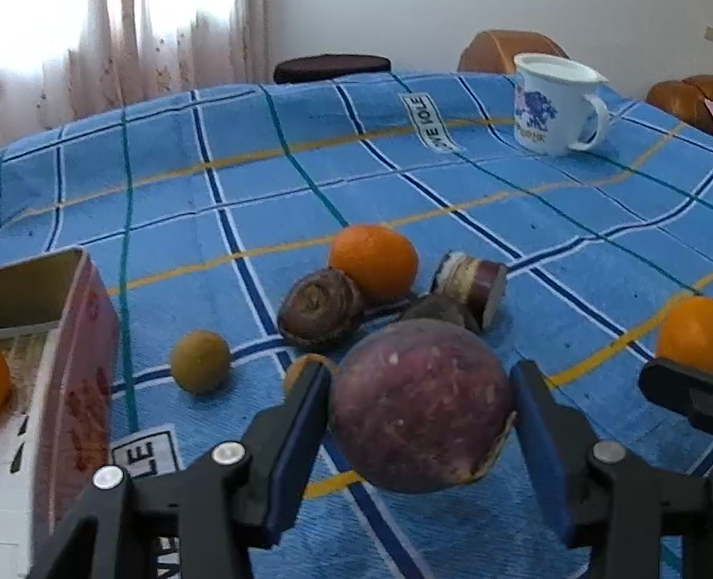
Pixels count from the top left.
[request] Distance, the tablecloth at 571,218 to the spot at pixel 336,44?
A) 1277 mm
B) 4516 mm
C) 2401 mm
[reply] C
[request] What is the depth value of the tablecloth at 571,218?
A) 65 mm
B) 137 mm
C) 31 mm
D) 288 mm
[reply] D
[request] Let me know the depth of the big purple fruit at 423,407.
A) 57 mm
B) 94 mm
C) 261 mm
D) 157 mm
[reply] B
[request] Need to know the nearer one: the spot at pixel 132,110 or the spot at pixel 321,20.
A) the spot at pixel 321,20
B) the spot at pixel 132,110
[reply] B
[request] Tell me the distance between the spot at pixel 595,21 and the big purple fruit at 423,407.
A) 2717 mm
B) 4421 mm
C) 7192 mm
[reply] A
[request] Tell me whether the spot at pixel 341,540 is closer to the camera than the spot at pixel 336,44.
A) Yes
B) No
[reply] A
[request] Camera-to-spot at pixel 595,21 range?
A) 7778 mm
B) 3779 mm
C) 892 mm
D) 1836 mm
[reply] D
